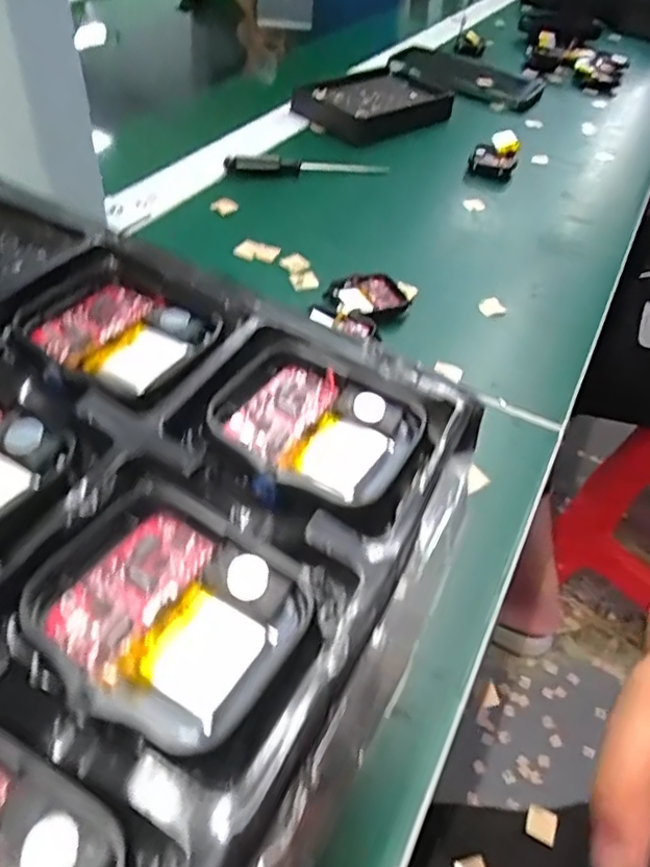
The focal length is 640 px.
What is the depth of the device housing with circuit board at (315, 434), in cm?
14.2
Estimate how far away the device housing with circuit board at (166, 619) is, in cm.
11.1
